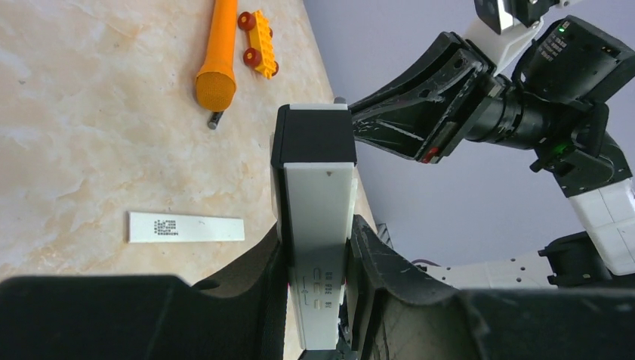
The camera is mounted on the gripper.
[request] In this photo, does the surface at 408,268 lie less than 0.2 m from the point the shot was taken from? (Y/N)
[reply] Y.
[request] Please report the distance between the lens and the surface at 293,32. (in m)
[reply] 0.71 m.
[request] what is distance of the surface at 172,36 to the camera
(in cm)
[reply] 40 cm.
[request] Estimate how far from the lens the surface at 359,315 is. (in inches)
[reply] 4 in.
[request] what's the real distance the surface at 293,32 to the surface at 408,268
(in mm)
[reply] 714 mm.
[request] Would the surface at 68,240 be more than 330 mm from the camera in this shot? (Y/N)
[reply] N.
